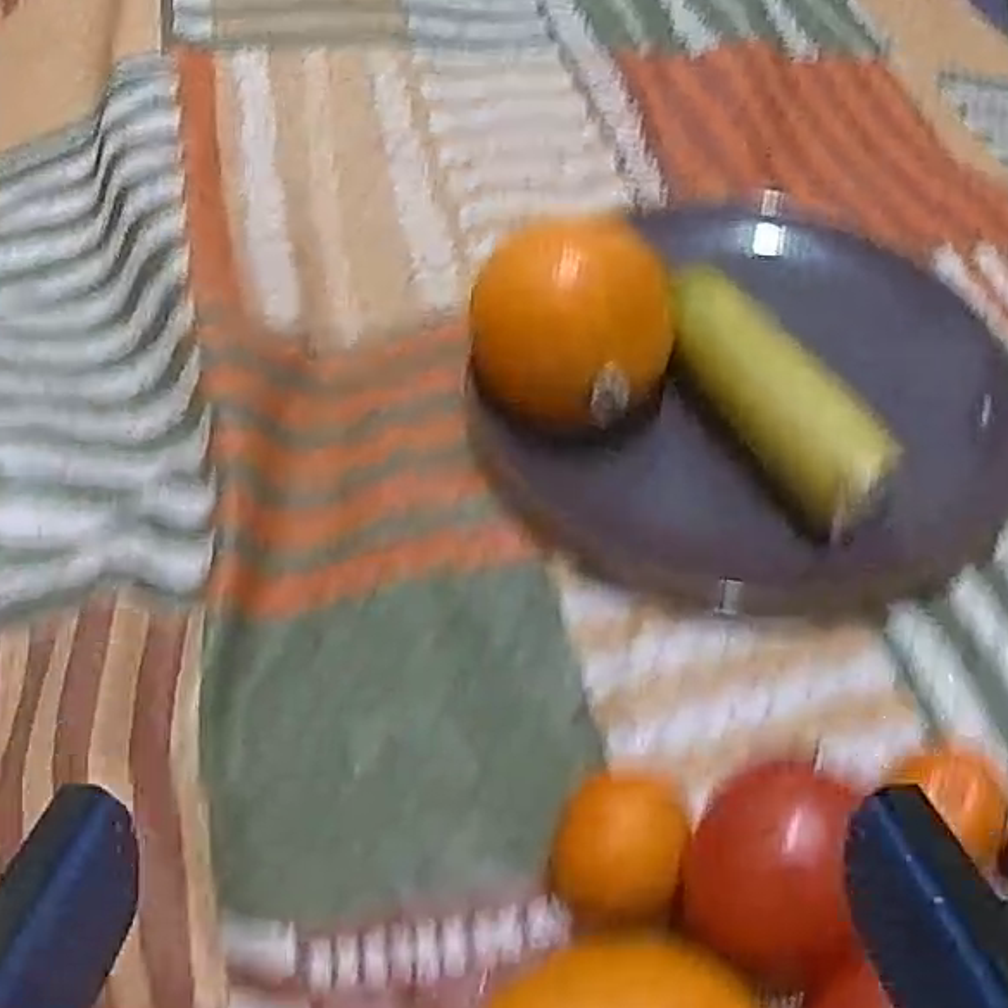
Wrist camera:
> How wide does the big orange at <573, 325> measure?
I'd say 63mm.
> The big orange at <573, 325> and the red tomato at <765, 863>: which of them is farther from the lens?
The big orange is more distant.
